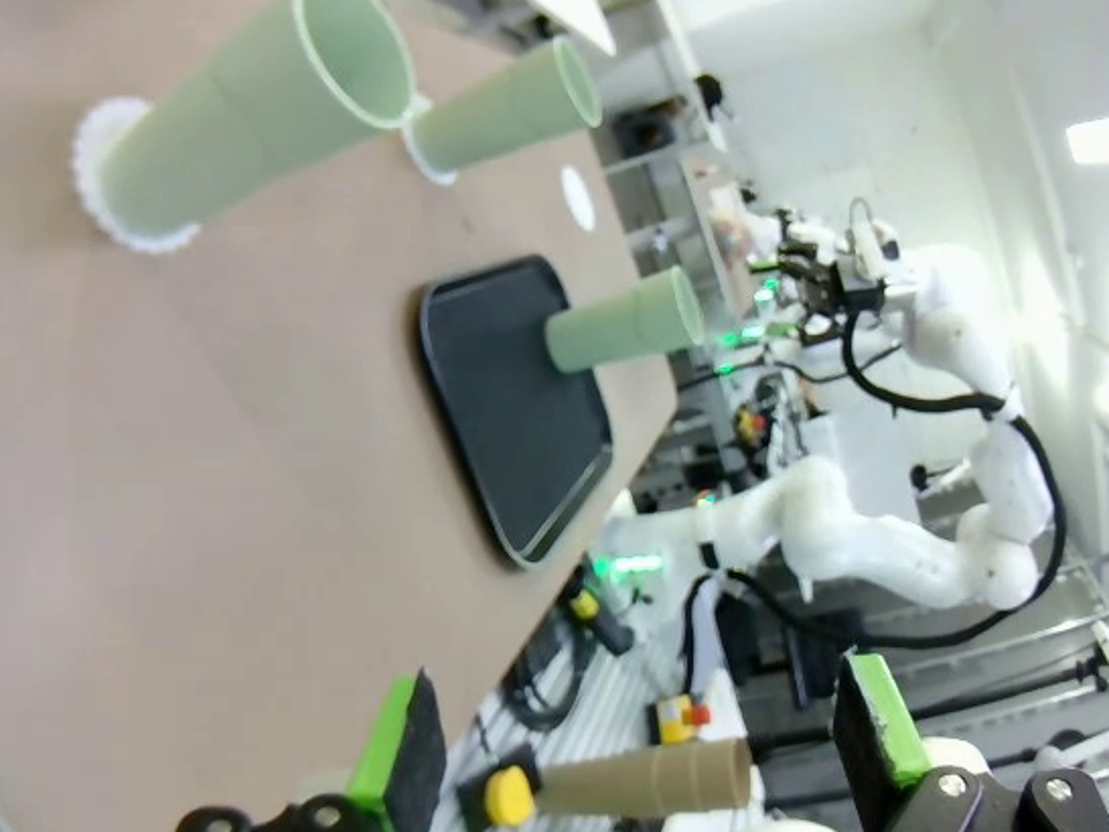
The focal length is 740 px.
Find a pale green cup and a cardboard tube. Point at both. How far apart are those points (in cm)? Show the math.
Pale green cup: at (649, 319), depth: about 76.2 cm
Cardboard tube: at (698, 776), depth: about 76.1 cm
Difference in the image plane: about 50.3 cm
Depth difference = 76.2 - 76.1 = 0.1 cm
Total distance = sqrt(difference in the image plane^2 + depth difference^2) = sqrt(50.3^2 + 0.1^2) = 50.3 cm
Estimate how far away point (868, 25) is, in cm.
409.8
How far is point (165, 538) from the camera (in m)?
0.323
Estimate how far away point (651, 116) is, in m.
4.639
